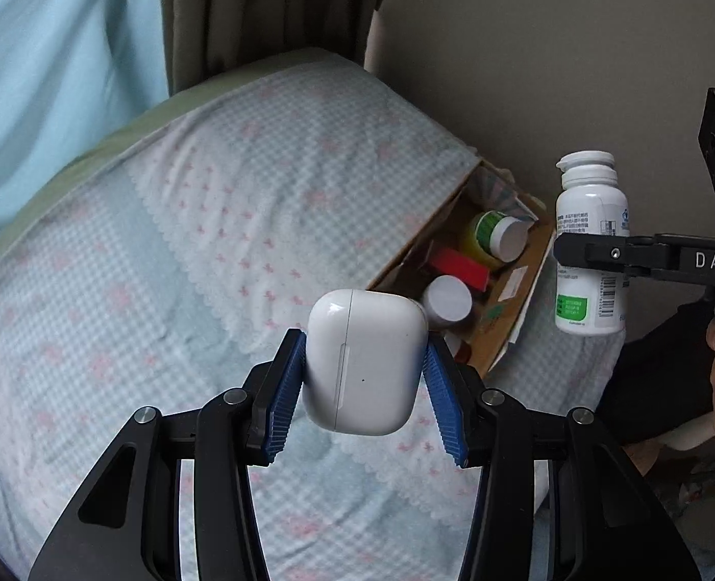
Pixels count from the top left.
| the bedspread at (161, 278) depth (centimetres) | 39.5 |
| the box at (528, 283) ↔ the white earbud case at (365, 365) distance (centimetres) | 37.3 |
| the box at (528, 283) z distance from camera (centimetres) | 39.2 |
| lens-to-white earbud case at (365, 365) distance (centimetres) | 10.4 |
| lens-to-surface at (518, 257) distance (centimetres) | 46.7 |
